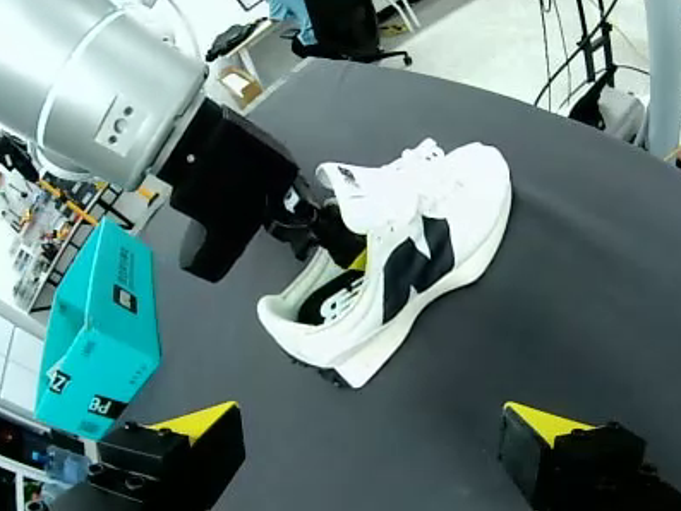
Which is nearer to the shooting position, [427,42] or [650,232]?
[650,232]

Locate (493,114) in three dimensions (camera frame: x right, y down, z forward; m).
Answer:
(0.208, -0.200, 0.445)

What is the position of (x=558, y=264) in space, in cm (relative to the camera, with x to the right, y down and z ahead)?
(19.9, 0.7, 29.0)

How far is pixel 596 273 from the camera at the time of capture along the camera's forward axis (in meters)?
0.27

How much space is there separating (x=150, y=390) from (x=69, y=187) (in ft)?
8.68

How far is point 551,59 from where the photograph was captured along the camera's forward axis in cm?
159.5

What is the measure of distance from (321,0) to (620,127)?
67.15 inches

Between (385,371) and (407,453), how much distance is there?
84 mm

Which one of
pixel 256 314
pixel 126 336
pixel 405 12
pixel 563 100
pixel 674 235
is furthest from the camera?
pixel 405 12

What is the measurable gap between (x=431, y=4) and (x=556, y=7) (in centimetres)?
138.5

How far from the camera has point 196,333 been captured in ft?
1.75

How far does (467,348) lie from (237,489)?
0.984 feet

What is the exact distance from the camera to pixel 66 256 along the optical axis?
118.06 inches

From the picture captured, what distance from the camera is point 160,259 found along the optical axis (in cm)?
77.0

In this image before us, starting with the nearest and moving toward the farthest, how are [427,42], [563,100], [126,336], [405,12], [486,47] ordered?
[126,336], [563,100], [486,47], [427,42], [405,12]

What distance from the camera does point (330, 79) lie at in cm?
80.4

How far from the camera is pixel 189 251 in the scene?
0.814 feet

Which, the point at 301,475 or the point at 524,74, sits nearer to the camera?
the point at 301,475

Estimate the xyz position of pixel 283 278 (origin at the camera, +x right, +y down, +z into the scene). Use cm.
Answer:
(-7.7, 3.1, 48.6)

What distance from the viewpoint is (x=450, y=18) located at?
8.194 feet

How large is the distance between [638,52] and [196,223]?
7.711ft

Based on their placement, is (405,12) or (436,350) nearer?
(436,350)

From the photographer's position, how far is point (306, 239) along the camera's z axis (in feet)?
0.76
